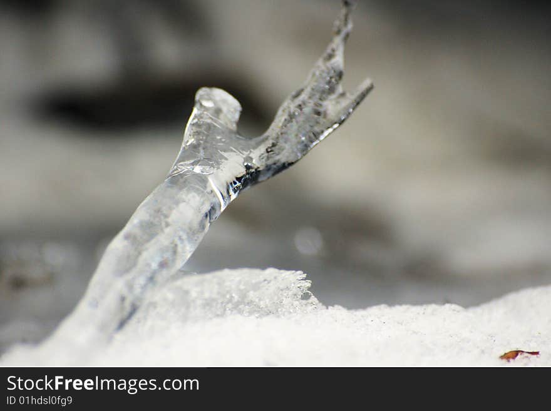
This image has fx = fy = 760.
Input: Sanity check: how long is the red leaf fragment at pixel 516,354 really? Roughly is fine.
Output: 1 cm
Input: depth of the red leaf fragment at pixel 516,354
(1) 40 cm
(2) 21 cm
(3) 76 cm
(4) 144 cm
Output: 2
